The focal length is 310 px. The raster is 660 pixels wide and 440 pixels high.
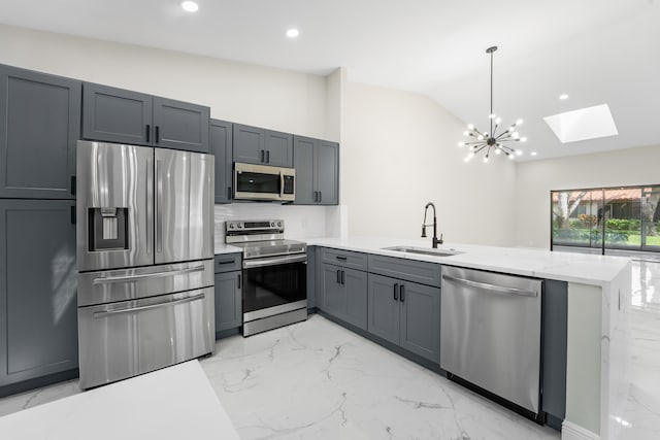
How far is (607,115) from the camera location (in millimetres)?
6422

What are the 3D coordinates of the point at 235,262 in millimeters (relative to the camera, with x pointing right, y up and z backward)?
(-940, -421, -3076)

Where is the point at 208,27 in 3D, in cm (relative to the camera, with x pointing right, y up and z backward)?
(-121, 192, -308)

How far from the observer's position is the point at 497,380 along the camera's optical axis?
2018 millimetres

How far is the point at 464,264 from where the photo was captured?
7.22 ft

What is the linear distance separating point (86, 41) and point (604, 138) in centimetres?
932

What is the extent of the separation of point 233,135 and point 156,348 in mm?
2190

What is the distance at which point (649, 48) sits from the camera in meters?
4.25

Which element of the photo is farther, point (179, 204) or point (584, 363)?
point (179, 204)

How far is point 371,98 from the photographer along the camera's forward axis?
4.98m

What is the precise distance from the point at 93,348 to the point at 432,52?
470 centimetres

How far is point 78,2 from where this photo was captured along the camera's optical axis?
2570mm

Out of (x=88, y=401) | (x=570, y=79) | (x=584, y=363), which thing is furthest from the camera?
(x=570, y=79)

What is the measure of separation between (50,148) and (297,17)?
239cm

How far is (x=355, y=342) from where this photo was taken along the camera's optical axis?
10.0 feet

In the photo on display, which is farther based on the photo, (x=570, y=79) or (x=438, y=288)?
(x=570, y=79)

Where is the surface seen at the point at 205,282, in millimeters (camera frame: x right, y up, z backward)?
(-1090, -552, -2709)

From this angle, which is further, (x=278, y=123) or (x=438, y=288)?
(x=278, y=123)

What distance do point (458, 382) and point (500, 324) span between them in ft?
2.15

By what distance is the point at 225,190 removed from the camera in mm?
3352

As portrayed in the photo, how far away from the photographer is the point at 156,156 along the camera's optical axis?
244 centimetres

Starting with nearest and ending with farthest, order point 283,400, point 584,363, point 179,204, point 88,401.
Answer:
point 88,401, point 584,363, point 283,400, point 179,204

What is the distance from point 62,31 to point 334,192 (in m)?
3.24
